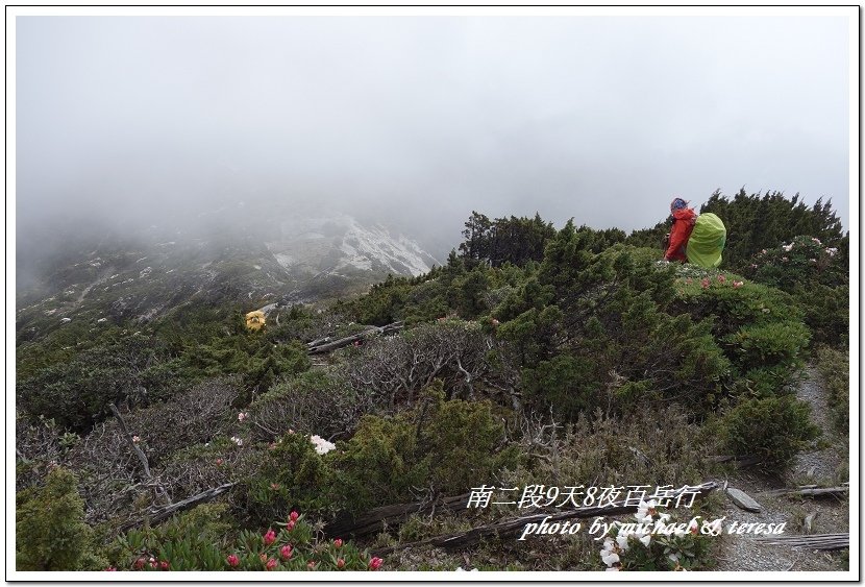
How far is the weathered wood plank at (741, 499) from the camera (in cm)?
325.4
